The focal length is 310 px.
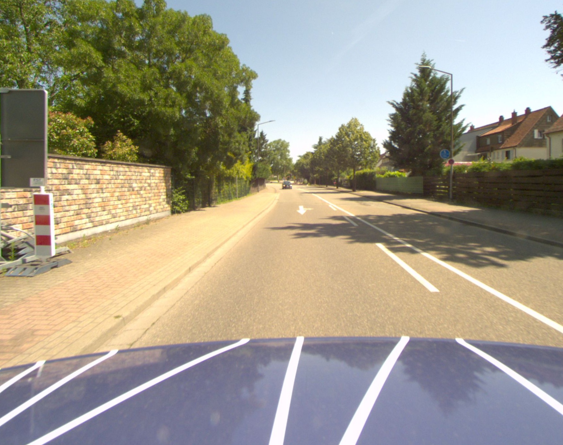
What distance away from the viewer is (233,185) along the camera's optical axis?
2397 cm

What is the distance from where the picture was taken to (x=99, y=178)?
28.5 feet

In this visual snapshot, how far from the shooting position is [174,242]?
840cm

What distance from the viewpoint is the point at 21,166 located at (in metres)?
5.17

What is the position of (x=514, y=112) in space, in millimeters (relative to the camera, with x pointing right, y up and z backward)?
(35020, 16422, -42743)

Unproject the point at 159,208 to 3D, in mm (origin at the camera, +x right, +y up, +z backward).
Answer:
(-4619, 584, -12195)

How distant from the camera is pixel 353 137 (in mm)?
34432

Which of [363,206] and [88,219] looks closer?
[88,219]

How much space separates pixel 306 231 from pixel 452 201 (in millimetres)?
13491

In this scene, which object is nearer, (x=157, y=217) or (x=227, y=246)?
(x=227, y=246)

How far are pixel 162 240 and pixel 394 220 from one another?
8.69 m

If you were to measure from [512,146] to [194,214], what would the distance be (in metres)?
46.1

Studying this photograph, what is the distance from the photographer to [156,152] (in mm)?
13952

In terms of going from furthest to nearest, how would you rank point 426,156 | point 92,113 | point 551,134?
point 551,134
point 426,156
point 92,113

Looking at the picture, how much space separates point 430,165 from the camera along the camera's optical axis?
77.6ft

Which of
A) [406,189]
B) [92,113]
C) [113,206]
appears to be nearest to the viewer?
[113,206]

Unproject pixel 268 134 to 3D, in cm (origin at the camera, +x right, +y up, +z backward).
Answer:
(-219, 1530, -5265)

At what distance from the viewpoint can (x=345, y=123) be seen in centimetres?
3716

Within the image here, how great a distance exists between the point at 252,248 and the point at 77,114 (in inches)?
387

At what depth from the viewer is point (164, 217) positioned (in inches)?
498

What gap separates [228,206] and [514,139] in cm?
4432

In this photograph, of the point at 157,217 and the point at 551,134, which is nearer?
the point at 157,217

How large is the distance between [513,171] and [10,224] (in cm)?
1784
